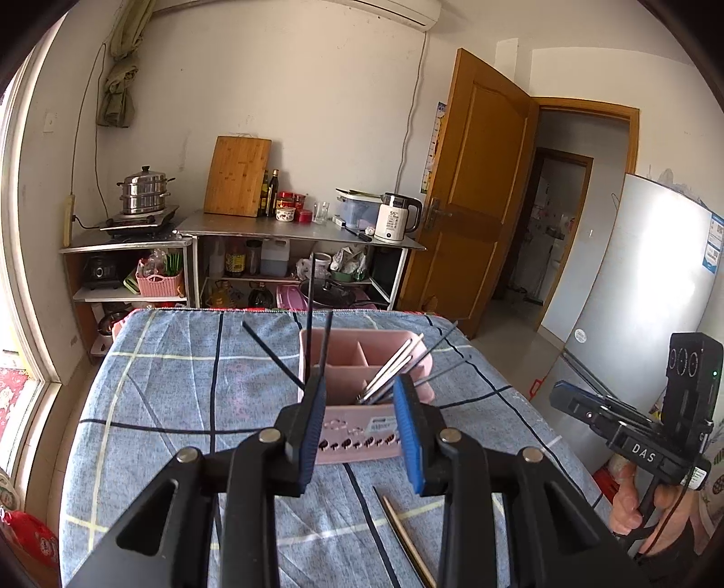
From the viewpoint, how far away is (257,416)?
1.133 ft

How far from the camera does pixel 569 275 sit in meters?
2.240

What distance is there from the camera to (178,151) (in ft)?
3.603

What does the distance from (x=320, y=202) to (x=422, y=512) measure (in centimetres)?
148.3

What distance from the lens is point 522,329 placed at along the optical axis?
260.7cm

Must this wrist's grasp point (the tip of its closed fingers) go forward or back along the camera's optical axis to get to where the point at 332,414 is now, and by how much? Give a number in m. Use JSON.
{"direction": "forward", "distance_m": 0.137}

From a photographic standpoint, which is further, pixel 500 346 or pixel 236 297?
pixel 500 346

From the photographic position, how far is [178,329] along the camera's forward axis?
45.6 cm

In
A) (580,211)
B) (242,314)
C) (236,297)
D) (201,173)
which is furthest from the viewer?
(580,211)

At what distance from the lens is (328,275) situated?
158.2 cm

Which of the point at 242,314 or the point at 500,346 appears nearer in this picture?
the point at 242,314

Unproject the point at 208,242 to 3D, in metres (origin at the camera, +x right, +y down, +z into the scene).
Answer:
(-0.781, -0.359, 1.273)

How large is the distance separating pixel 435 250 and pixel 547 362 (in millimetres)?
1578

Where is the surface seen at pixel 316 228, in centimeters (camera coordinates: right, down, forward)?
(-20.9, -41.8, 136.3)

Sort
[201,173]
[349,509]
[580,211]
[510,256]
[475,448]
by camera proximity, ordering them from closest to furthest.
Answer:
[475,448] < [349,509] < [201,173] < [580,211] < [510,256]

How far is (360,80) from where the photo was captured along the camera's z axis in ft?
4.037

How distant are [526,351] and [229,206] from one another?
8.383ft

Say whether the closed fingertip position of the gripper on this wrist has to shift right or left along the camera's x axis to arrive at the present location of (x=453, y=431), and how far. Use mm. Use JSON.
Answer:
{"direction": "right", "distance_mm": 31}

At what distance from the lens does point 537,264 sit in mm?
3351

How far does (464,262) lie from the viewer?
1.696 metres

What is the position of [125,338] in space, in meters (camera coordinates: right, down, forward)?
(-0.440, 0.052, 0.389)

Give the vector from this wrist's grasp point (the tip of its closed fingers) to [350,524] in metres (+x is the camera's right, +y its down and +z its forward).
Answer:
(-0.008, 0.198, 0.107)

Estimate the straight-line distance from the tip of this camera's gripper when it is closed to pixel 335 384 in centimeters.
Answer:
18.1

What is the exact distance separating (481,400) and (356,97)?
166.0 centimetres

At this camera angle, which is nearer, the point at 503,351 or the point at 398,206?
the point at 398,206

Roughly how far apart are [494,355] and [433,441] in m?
2.226

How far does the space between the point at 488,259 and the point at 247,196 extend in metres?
1.576
